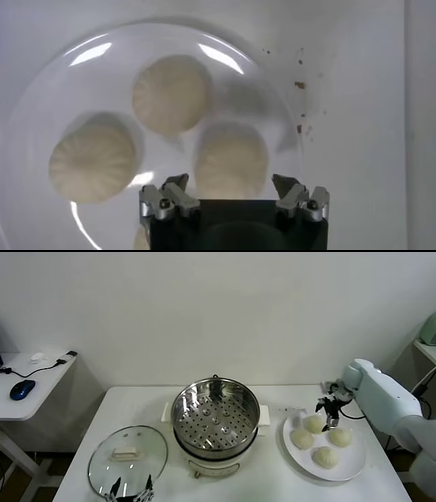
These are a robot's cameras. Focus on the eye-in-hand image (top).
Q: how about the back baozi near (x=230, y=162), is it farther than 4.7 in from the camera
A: Yep.
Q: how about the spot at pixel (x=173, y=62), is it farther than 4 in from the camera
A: Yep.
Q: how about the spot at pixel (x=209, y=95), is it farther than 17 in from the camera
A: Nope.
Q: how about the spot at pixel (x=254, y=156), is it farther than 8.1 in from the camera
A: Yep.
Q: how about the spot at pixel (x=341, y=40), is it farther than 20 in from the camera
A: Nope.
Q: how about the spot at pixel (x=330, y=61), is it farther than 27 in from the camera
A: Nope.
